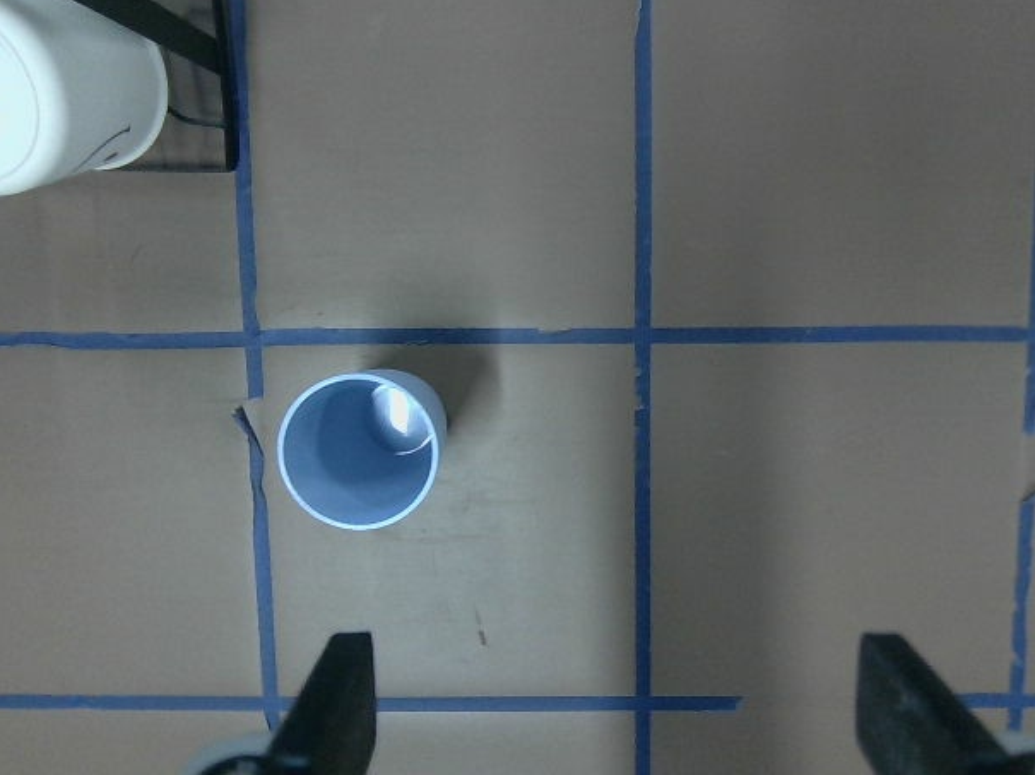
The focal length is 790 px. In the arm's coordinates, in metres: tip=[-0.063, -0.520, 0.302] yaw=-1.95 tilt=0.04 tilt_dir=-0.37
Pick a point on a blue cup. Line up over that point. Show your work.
Blue cup: at (363, 433)
Where the gripper would land: (573, 419)
Error right in the image ≈ -0.131 m
Error up in the image ≈ -0.005 m
Image right, in the arm's axes = (cos(yaw), sin(yaw)) = (cos(-1.95), sin(-1.95)) = (-0.370, -0.929)
Image up, in the arm's axes = (-sin(yaw), cos(yaw)) = (0.929, -0.370)
Move = error right * image right + error up * image up = -0.131 * (-0.370, -0.929) + (-0.005) * (0.929, -0.370) = (0.044, 0.124) m
Goal = tip + move = (-0.063, -0.520) + (0.044, 0.124) = (-0.019, -0.396) m
Length of the move = sqrt(0.044^2 + 0.124^2) = 0.132 m
Lined up before the move (within 0.02 m)? 0.132 >= 0.02, so no
